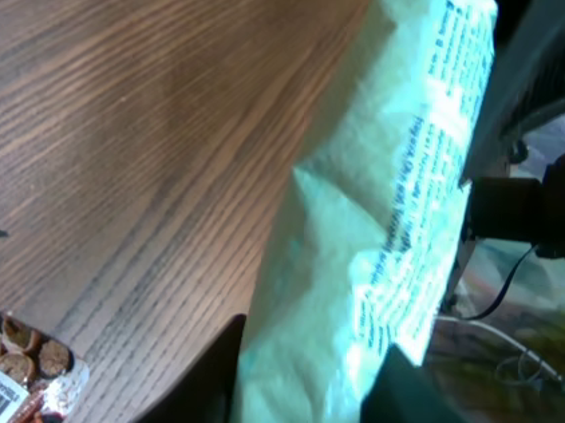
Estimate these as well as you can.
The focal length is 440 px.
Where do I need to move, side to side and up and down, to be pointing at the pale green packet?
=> 1.0 cm right, 3.0 cm up
